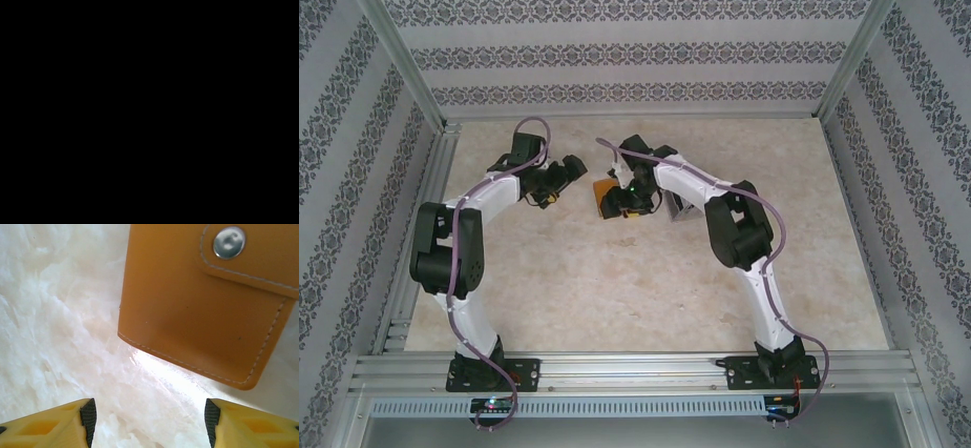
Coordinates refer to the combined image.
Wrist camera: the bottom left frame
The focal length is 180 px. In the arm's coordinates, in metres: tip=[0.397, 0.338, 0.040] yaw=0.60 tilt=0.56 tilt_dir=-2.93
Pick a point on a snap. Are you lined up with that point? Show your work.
Snap: at (229, 243)
Going straight down, the gripper lands at: (172, 384)
Error right in the picture ~ 0.030 m
Error up in the picture ~ 0.073 m
Picture right, in the arm's axes = (cos(yaw), sin(yaw)) = (cos(0.60), sin(0.60)) = (0.825, 0.565)
Picture up, in the arm's axes = (-sin(yaw), cos(yaw)) = (-0.565, 0.825)
Move = error right * picture right + error up * picture up = 0.030 * (0.825, 0.565) + 0.073 * (-0.565, 0.825) = (-0.016, 0.077) m
New position = tip + move = (0.397, 0.338) + (-0.016, 0.077) = (0.381, 0.415) m
Length of the move = sqrt((-0.016)**2 + 0.077**2) = 0.079 m
Lined up (within 0.02 m)? 0.079 >= 0.02, so no
